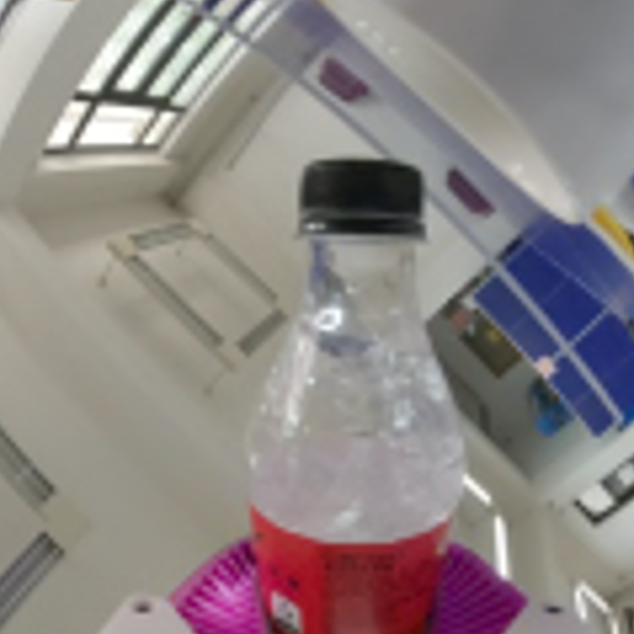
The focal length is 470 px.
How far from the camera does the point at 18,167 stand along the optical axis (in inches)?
117.86

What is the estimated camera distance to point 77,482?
8.880ft

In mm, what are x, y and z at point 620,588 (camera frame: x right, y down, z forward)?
(6469, 5750, 7080)

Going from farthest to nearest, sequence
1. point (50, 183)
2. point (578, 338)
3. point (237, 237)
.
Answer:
point (237, 237)
point (578, 338)
point (50, 183)

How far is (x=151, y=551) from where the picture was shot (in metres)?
2.72

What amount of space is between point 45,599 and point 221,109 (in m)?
5.99

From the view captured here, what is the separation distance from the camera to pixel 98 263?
4.55m

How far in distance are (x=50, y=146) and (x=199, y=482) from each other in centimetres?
363.1

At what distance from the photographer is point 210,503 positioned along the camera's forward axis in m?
3.14

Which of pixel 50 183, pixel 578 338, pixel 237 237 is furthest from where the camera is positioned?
pixel 237 237

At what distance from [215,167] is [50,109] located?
3.79 m

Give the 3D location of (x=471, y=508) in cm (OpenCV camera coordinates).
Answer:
(228.2, 283.6, 625.5)

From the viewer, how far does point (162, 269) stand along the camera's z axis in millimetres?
5367

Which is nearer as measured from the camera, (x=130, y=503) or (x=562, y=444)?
(x=130, y=503)

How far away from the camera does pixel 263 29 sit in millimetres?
909

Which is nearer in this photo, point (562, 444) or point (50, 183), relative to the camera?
point (50, 183)

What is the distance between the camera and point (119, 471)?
9.963 ft

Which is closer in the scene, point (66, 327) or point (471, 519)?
point (66, 327)

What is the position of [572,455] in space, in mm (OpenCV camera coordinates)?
(4328, 2303, 6810)

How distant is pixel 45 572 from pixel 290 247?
5.40 m

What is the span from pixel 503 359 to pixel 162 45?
7.81m

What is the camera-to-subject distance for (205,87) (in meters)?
5.46

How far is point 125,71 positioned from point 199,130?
6.778 ft
